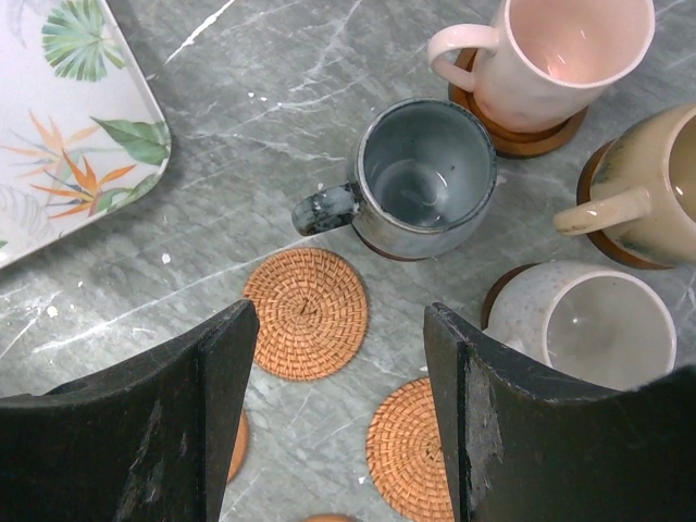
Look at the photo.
Would shifting the gripper slightly rightward, as seen by the camera, bring it nearer to the dark grey cup at x=414, y=198?

Yes.

Which direction, right or left, do you sweep the dark grey cup at x=414, y=198 to get it farther from the gripper, as the camera sees it?

Right.

